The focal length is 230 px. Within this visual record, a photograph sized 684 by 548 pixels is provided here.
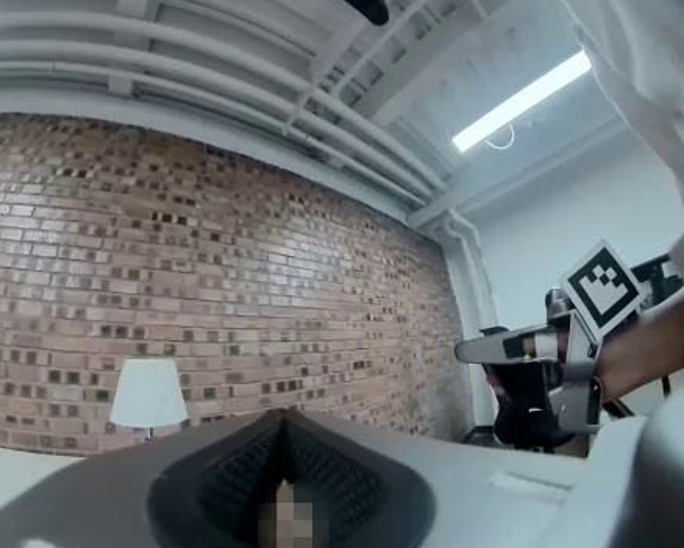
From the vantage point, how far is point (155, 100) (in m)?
1.013

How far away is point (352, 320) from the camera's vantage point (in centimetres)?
149.3

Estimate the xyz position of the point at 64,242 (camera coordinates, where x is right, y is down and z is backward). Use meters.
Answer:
(-1.057, -0.156, -0.520)

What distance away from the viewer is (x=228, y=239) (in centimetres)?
107.3

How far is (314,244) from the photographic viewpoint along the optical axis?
1.496 m

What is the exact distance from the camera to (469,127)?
153.6 centimetres

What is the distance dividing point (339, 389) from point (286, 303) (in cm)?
57.1

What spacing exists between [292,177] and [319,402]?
57.81 inches

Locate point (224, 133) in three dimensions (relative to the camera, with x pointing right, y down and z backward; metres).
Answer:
(-0.725, -0.956, -1.308)

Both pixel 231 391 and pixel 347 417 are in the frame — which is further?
pixel 347 417

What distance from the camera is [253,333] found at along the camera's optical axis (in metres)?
0.999

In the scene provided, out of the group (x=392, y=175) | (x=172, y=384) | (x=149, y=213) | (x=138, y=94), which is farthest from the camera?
(x=392, y=175)

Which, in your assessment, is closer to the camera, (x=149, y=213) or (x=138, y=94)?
(x=149, y=213)

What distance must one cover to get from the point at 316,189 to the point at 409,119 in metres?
1.208

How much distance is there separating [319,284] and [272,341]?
47.2cm

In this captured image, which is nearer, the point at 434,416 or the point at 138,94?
the point at 138,94

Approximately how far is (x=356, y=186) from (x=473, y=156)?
162.9 cm

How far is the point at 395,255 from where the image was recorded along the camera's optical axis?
2211 millimetres

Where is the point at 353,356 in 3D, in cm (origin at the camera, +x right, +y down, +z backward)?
(8.3, 50.0, -139.9)

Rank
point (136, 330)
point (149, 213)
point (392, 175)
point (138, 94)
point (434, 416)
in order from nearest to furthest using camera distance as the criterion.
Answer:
1. point (136, 330)
2. point (149, 213)
3. point (138, 94)
4. point (434, 416)
5. point (392, 175)

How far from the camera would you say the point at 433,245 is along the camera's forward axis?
9.965 ft

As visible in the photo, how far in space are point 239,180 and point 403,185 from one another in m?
1.739

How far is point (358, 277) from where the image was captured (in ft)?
5.560
